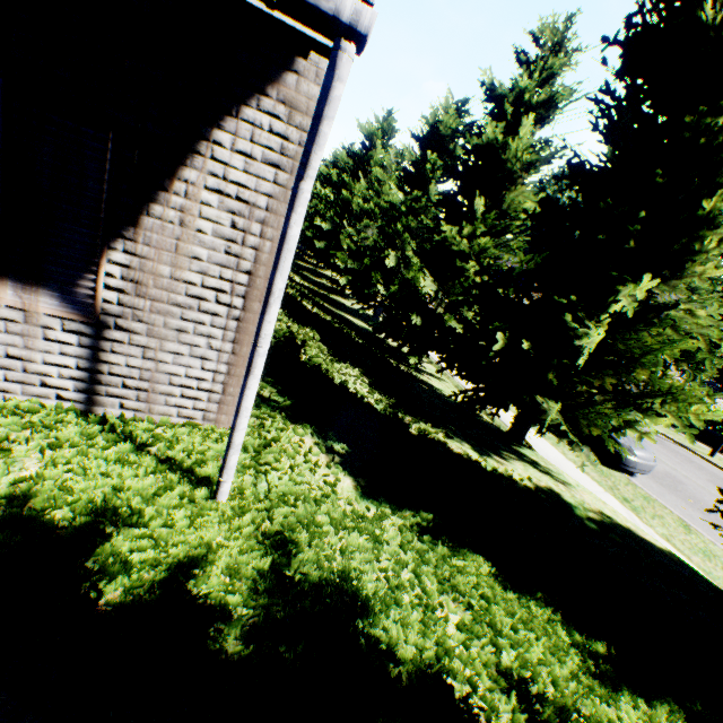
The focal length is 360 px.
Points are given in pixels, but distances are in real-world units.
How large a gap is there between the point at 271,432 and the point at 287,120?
3128 millimetres

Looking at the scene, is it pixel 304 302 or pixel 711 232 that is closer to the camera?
pixel 711 232

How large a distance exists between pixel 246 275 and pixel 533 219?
21.5 feet

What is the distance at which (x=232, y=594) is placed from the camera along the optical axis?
2.34 metres

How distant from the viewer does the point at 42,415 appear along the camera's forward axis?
3.14 meters

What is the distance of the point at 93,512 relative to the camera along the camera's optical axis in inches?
101

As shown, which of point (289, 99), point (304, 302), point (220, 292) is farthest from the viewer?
point (304, 302)

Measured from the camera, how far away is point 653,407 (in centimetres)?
680

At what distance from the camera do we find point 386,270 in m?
12.8

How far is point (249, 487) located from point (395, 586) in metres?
1.49

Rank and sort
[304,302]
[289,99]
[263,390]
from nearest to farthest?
[289,99], [263,390], [304,302]

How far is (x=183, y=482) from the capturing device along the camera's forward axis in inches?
120

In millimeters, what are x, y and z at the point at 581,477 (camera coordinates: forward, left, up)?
(9617, -5845, -3081)

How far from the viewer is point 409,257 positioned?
16.8m

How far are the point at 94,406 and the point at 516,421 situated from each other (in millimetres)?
7845

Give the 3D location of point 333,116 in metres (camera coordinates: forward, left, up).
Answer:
(1.96, 0.15, 1.33)

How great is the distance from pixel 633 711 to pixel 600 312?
19.1 feet

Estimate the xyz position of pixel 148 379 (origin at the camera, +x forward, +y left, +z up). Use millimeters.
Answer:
(3512, 2069, -170)

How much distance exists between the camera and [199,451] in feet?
11.1

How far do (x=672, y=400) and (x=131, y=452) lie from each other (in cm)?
811

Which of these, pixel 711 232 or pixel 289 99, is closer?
pixel 289 99

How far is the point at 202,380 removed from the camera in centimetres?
365

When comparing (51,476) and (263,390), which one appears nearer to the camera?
(51,476)
